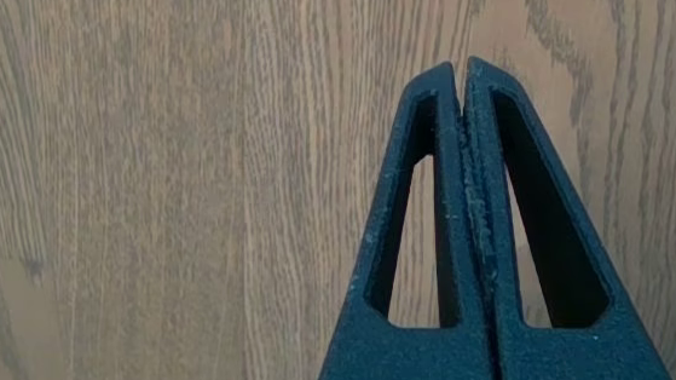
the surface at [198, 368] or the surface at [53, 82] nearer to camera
surface at [53, 82]
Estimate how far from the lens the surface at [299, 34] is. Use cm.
44.5
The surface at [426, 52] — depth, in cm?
44.2
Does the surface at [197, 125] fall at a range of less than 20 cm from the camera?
no
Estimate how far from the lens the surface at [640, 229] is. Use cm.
47.9
